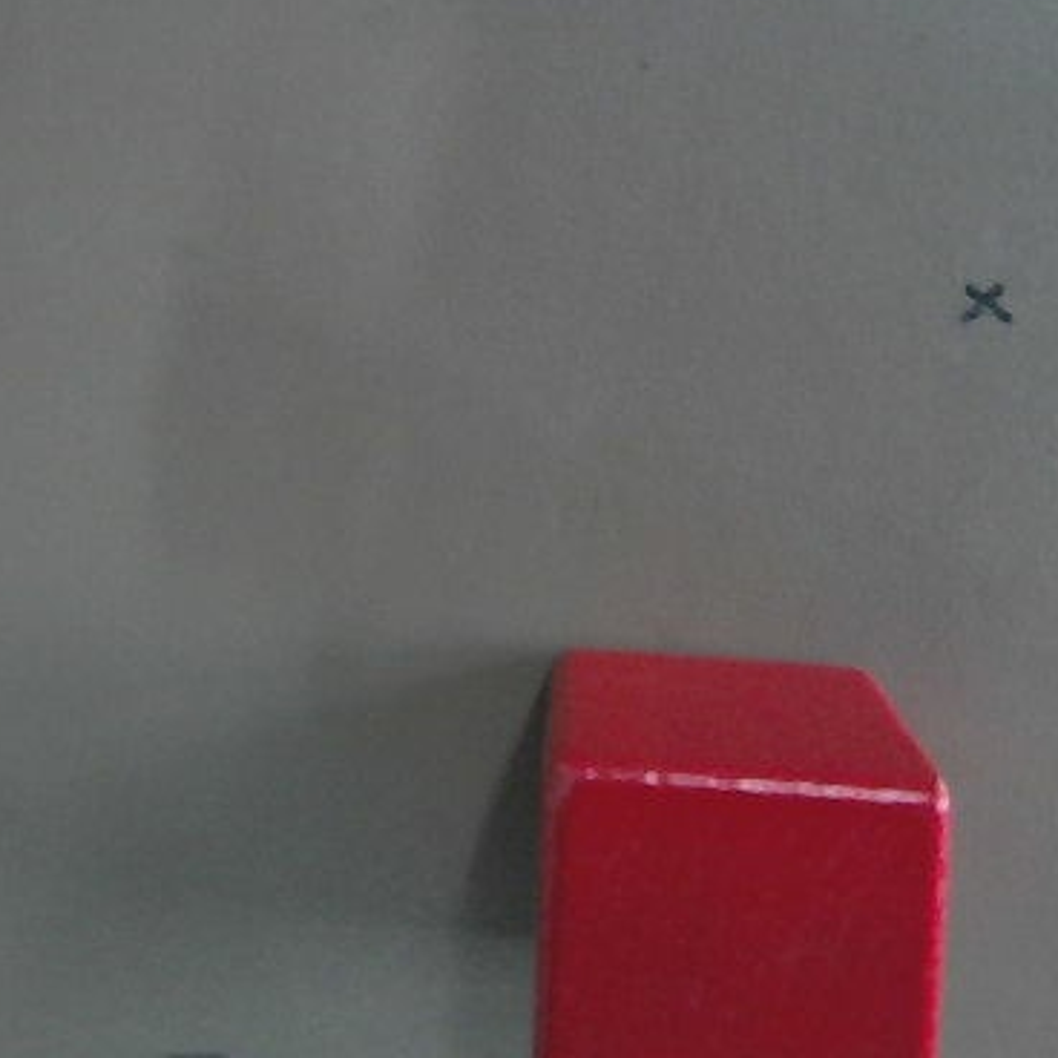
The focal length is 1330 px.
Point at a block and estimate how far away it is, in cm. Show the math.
Pixel: (746, 812)
Edges: (545, 853), (944, 864)
Size in pixels = √((944 − 545)² + (864 − 853)²) = 399 px
Real size ≈ 4.8 cm
Distance from the camera = focal length × real size / size in pixels = 1330 × 4.8 / 399 = 16.0 cm
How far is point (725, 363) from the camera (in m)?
0.21
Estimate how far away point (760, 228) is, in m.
0.20
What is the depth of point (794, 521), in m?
0.21
